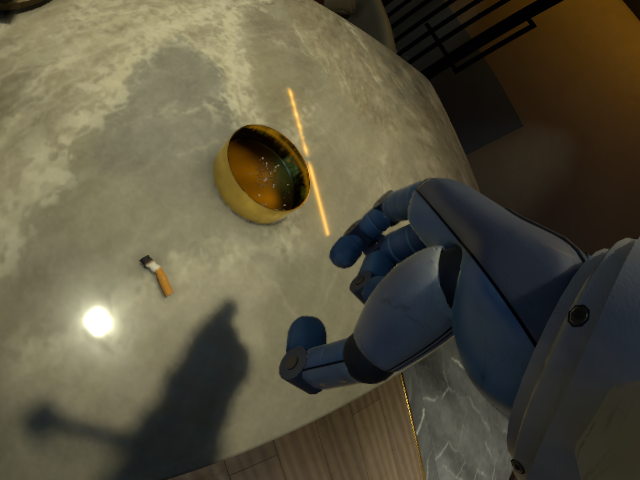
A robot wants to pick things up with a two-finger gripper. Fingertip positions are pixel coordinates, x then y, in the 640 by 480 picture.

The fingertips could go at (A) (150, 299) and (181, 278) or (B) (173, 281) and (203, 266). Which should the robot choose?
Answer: A

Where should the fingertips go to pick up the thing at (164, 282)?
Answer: [[138, 229], [179, 323]]

